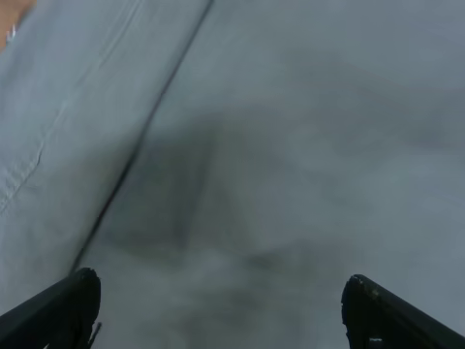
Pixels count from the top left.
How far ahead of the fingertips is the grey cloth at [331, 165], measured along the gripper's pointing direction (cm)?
6 centimeters
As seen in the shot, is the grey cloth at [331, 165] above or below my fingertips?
above
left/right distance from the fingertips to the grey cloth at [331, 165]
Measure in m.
right: 0.05 meters
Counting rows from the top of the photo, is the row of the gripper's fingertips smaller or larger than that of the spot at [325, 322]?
smaller
